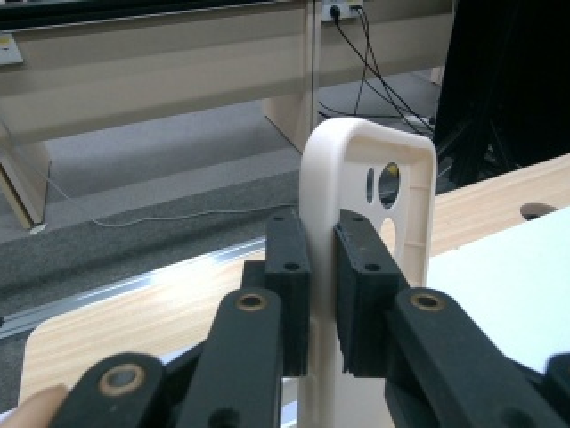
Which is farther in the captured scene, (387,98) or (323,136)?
(387,98)

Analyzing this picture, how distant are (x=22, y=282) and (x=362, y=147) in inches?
57.79

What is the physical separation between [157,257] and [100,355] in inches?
42.09

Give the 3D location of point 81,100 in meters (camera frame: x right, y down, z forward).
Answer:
(-0.733, -0.406, 1.377)

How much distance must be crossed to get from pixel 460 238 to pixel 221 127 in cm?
188.5

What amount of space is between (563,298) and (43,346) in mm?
452

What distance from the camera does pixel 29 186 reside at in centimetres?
151.5

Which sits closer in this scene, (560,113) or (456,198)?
(456,198)

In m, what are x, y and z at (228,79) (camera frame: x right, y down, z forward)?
(-0.221, -0.529, 1.520)

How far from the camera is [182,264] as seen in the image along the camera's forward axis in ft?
4.33

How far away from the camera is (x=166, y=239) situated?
1.42 m

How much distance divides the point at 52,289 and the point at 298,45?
49.35 inches

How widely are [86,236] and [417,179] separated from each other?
1.50 meters

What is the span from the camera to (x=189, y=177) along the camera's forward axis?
1.76 m

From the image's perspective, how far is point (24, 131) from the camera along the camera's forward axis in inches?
53.25

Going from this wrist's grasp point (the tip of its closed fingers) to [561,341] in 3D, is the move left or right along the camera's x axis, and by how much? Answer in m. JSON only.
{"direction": "right", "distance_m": 0.207}

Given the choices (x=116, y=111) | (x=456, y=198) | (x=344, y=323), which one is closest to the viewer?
(x=344, y=323)

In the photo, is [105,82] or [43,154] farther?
[43,154]

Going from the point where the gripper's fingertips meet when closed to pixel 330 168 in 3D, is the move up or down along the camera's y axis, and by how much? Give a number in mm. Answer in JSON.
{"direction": "up", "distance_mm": 20}

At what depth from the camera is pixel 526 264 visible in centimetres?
36.4

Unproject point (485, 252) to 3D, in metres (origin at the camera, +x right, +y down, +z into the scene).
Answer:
(0.197, 0.038, 0.380)

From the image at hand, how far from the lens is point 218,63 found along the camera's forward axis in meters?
1.47

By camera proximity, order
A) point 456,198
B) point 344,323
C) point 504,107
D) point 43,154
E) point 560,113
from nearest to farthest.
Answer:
point 344,323, point 456,198, point 560,113, point 504,107, point 43,154

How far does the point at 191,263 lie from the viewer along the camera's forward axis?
52.06 inches

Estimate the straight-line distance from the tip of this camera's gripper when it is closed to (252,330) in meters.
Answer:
0.05

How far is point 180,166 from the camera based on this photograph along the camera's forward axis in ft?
6.03

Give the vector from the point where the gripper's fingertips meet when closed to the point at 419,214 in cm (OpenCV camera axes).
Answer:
(6.3, -0.7, 9.3)
